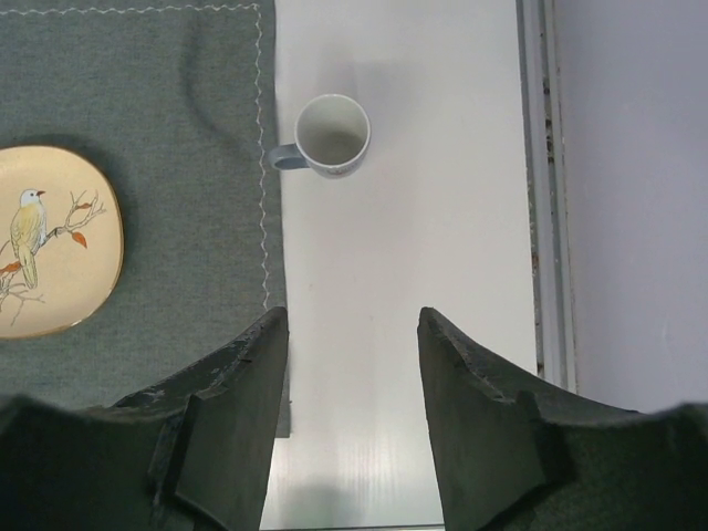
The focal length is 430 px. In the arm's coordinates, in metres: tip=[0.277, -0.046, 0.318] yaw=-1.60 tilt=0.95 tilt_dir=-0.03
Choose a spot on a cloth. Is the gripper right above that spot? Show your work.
Cloth: at (156, 89)
Where the gripper would land: (355, 298)
Gap right in the image ≈ -0.219 m
Gap up in the image ≈ 0.232 m
Image right, in the arm's axes = (cos(yaw), sin(yaw)) = (cos(-1.60), sin(-1.60)) = (-0.029, -1.000)
Image up, in the arm's axes = (-sin(yaw), cos(yaw)) = (1.000, -0.029)
Move = gap right × image right + gap up × image up = -0.219 × (-0.029, -1.000) + 0.232 × (1.000, -0.029) = (0.238, 0.212) m
Target = tip + move = (0.277, -0.046) + (0.238, 0.212) = (0.515, 0.166) m
Distance to move = √(0.238² + 0.212²) = 0.319 m
Lined up (within 0.02 m)? 0.319 ≥ 0.02, so no
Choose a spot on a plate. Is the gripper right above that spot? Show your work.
Plate: at (60, 215)
Where the gripper would land: (355, 298)
Gap right in the image ≈ -0.313 m
Gap up in the image ≈ 0.090 m
Image right, in the arm's axes = (cos(yaw), sin(yaw)) = (cos(-1.60), sin(-1.60)) = (-0.029, -1.000)
Image up, in the arm's axes = (-sin(yaw), cos(yaw)) = (1.000, -0.029)
Move = gap right × image right + gap up × image up = -0.313 × (-0.029, -1.000) + 0.090 × (1.000, -0.029) = (0.099, 0.310) m
Target = tip + move = (0.277, -0.046) + (0.099, 0.310) = (0.376, 0.264) m
Distance to move = √(0.099² + 0.310²) = 0.325 m
Lined up (within 0.02 m)? 0.325 ≥ 0.02, so no
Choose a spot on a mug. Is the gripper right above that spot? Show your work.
Mug: at (333, 126)
Where the gripper would land: (355, 298)
Gap right in the image ≈ -0.021 m
Gap up in the image ≈ 0.174 m
Image right, in the arm's axes = (cos(yaw), sin(yaw)) = (cos(-1.60), sin(-1.60)) = (-0.029, -1.000)
Image up, in the arm's axes = (-sin(yaw), cos(yaw)) = (1.000, -0.029)
Move = gap right × image right + gap up × image up = -0.021 × (-0.029, -1.000) + 0.174 × (1.000, -0.029) = (0.175, 0.016) m
Target = tip + move = (0.277, -0.046) + (0.175, 0.016) = (0.452, -0.030) m
Distance to move = √(0.175² + 0.016²) = 0.176 m
Lined up (within 0.02 m)? 0.176 ≥ 0.02, so no
